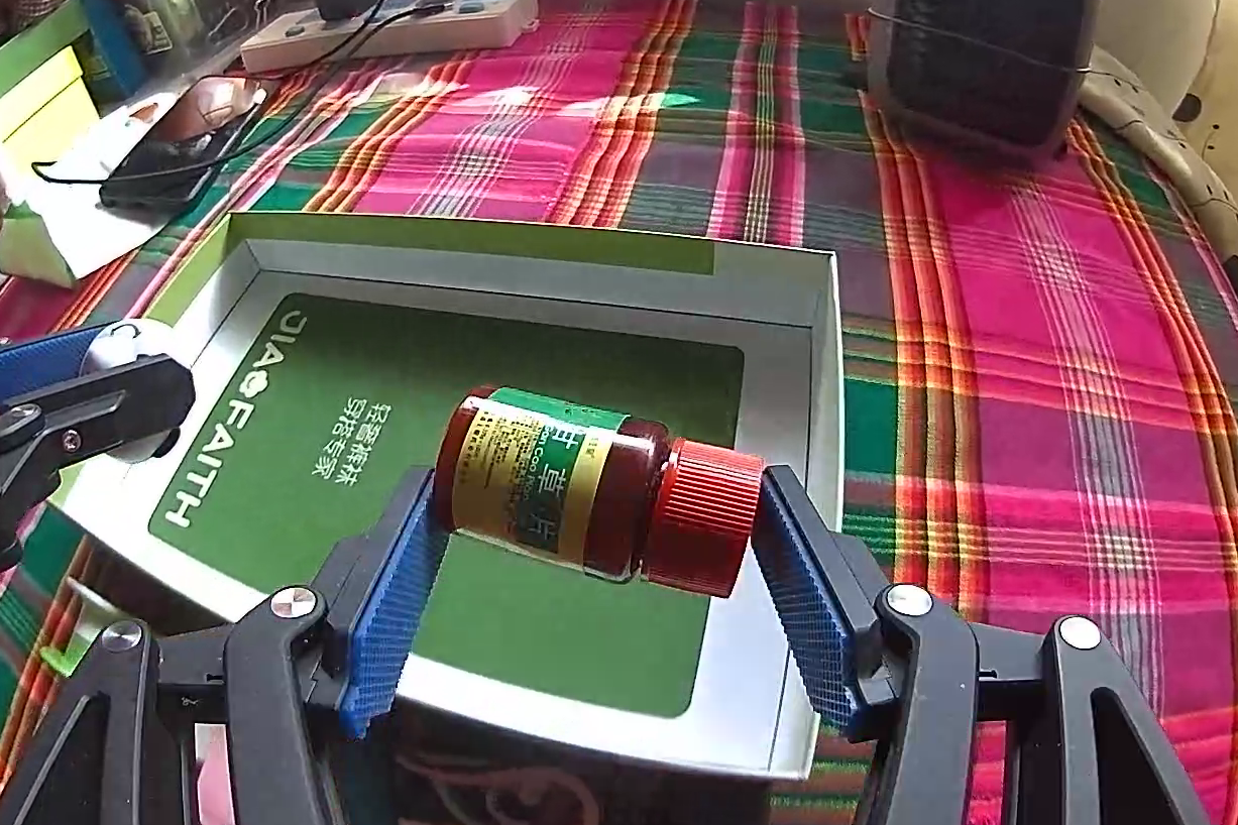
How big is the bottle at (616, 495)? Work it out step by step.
Real span ≈ 5.5 cm
Opposite edges: (442, 444), (749, 534)
Span in the image = sqrt((749 - 442)^2 + (534 - 444)^2) = 320 px
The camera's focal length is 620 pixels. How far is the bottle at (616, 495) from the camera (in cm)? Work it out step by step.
Distance from the camera = focal length * real span / span in the image = 620 * 5.5 / 320 = 10.7 cm
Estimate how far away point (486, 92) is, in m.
0.345
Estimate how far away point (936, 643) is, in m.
0.063
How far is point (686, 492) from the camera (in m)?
0.100
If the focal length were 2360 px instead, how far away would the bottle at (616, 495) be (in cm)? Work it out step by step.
Distance from the camera = focal length * real span / span in the image = 2360 * 5.5 / 320 = 40.6 cm
